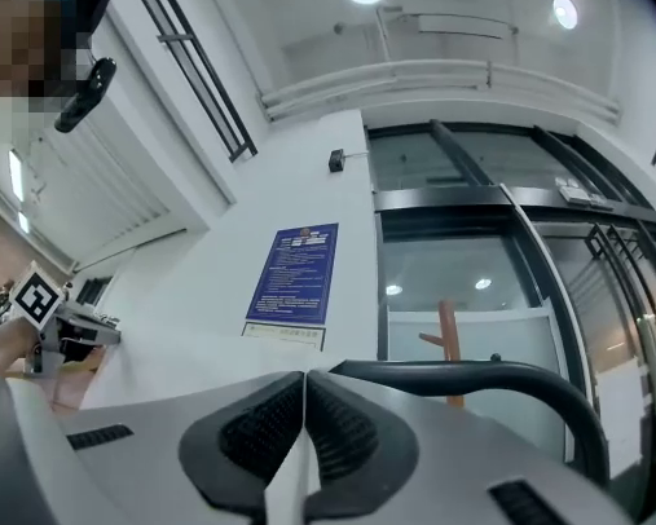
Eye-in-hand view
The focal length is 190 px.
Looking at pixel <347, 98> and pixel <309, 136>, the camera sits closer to pixel <309, 136>.
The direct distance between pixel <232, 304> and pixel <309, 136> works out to 1.93m.
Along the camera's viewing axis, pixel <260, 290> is 0.72m out.
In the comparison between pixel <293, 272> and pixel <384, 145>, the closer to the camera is pixel <293, 272>.
